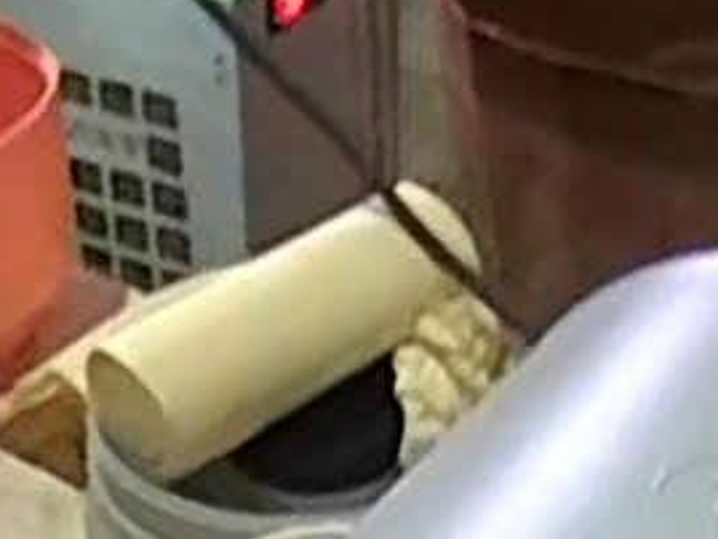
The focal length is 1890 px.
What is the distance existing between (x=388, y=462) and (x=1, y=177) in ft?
0.645

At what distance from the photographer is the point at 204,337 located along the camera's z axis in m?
0.634

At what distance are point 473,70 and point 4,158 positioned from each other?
1.898ft

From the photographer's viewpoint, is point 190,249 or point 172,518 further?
point 190,249

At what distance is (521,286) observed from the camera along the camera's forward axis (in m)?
1.393

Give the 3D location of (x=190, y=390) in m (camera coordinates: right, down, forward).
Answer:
(-0.055, 0.040, 0.627)

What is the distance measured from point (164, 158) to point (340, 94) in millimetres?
195

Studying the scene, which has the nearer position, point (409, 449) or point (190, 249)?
point (409, 449)

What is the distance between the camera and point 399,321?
662 millimetres

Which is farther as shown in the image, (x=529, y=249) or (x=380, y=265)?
(x=529, y=249)

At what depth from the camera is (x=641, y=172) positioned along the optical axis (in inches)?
48.51

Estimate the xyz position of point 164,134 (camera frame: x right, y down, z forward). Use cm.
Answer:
(-18.6, -12.9, 180.4)

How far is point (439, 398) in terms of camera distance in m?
0.671

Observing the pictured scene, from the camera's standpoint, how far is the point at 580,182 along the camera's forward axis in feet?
4.194

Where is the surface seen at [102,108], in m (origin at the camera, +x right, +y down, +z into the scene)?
(-0.246, -0.155, 1.816)

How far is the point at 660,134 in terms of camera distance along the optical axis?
1.211 m

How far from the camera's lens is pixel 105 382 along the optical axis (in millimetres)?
645

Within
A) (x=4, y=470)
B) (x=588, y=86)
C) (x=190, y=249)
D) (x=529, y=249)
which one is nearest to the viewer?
(x=4, y=470)

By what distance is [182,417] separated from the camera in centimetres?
62.6

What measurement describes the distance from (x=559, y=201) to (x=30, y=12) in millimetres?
745

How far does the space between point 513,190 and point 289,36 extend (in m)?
0.560

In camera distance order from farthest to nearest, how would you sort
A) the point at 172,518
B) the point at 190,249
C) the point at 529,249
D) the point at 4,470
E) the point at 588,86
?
the point at 190,249, the point at 529,249, the point at 588,86, the point at 4,470, the point at 172,518

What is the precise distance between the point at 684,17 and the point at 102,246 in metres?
0.626
